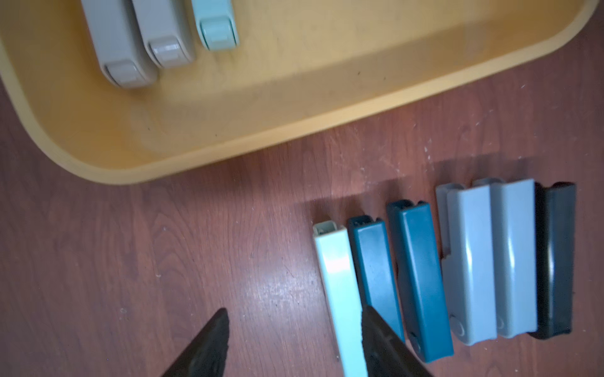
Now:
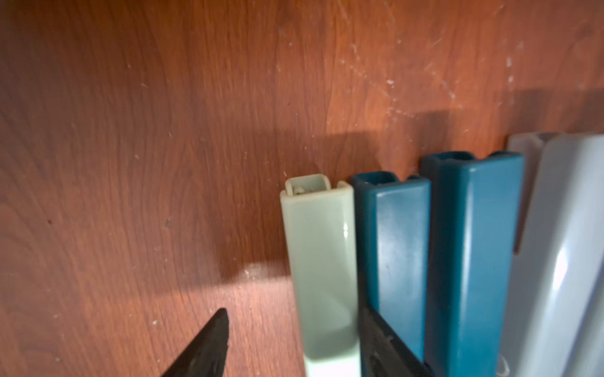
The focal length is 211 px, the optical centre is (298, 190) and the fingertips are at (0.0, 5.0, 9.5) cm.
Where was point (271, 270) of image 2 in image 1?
[309, 278]
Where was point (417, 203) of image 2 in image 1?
[379, 233]
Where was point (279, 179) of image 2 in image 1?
[309, 225]
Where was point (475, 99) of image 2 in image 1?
[411, 170]
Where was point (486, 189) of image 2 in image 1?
[413, 223]
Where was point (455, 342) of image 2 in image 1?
[421, 318]
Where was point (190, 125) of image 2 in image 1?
[262, 203]
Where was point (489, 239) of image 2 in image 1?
[422, 250]
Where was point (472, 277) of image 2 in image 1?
[418, 274]
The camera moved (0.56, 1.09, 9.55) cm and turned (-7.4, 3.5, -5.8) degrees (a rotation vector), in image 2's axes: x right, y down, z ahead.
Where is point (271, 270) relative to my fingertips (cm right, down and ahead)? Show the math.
Same point in image 1: (309, 278)
Lens distortion: small, but non-square pixels can throw off triangulation
Estimated depth ≈ 12.0 cm
Right of the camera ≈ -1.5 cm
Down from the camera ≈ 4.3 cm
Offset = (right, down, depth) - fingertips = (-1.5, 4.3, 12.0) - (0.0, 5.0, 9.5) = (-1.5, -0.7, 2.5) cm
If I closed now, would that point be between the fingertips? no
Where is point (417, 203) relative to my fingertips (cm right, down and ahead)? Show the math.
Same point in image 1: (379, 233)
Lens distortion: small
Corrected for the turn = (379, 233) rotated by (7.4, -3.5, 5.8) degrees = (360, 212)
Parallax in x = 360 - 417 = -57 px
Pixels from centre = 360 - 298 = 62 px
Depth = (focal length * move right - pixels from centre * move ahead) / parallax = (211 * 0.56 - 62 * 9.55) / (-57) = (118.16 - 592.1) / (-57) = -473.94 / (-57) = 8.3 cm
Right of the camera = (x - centre x) * depth / focal length = (417 - 298) * 8.3 / 211 = 4.7 cm
Down from the camera = (y - centre y) * depth / focal length = (203 - 190) * 8.3 / 211 = 0.5 cm
Offset = (right, down, depth) - fingertips = (4.7, 0.5, 8.3) - (0.0, 5.0, 9.5) = (4.7, -4.5, -1.2) cm
If I closed now, would that point be between the fingertips? no
